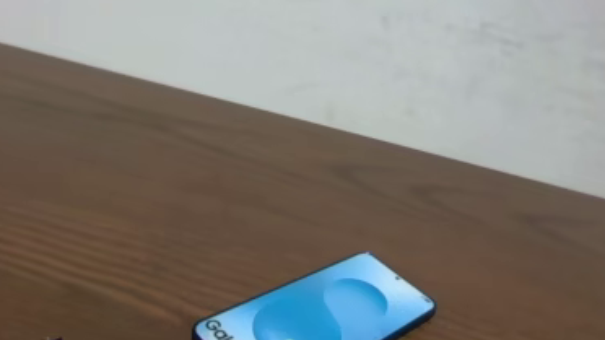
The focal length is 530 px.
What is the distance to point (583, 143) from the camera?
0.579m

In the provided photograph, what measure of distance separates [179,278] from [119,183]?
0.423 feet

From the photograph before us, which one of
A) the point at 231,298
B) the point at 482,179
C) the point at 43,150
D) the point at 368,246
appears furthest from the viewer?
the point at 482,179

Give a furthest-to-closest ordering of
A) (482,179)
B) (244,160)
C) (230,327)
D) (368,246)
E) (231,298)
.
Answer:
(482,179)
(244,160)
(368,246)
(231,298)
(230,327)

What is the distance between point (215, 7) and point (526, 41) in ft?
1.091

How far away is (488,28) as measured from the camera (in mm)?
547

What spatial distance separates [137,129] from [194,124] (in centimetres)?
6.0

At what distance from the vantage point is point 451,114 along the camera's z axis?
0.593 meters

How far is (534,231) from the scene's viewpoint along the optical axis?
500 mm

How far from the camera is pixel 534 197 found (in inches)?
22.25

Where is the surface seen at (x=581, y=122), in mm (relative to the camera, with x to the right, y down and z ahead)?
(306, -51, 569)

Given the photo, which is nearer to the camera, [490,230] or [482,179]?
[490,230]

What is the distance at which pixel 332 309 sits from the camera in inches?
13.49

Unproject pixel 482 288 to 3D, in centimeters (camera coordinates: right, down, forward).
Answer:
(14.2, 9.4, 40.5)

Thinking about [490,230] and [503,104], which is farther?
[503,104]

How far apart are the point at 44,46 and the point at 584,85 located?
24.35 inches

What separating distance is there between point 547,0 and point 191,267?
1.406ft

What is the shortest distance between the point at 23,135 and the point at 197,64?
212 millimetres

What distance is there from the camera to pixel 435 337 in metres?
0.349

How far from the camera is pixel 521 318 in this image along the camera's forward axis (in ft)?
1.252

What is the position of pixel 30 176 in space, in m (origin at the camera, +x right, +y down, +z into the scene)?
(-0.217, 0.006, 0.429)

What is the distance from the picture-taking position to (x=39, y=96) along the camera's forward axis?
1.831ft

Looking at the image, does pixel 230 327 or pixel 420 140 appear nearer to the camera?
pixel 230 327
